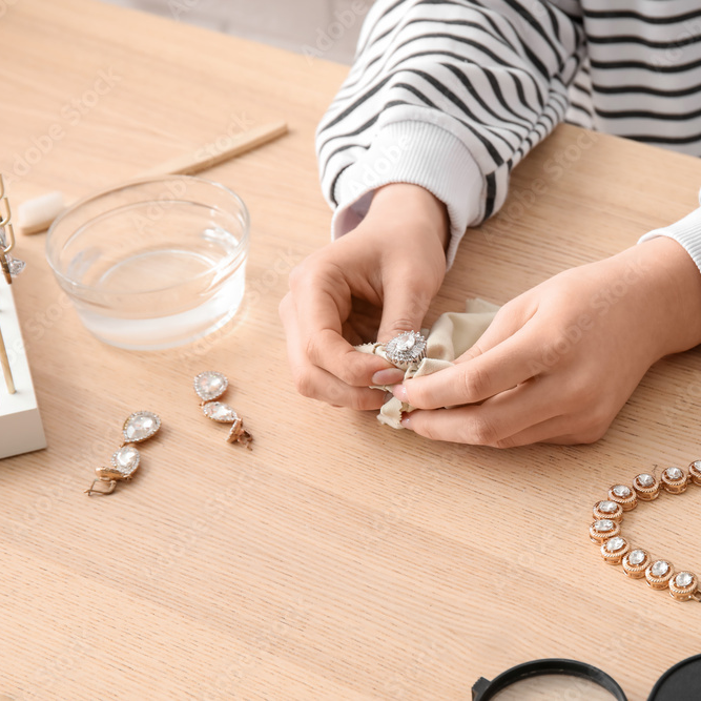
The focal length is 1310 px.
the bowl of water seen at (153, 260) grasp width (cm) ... 11.5
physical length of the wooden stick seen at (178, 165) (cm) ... 18.4
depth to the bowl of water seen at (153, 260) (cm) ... 77.8
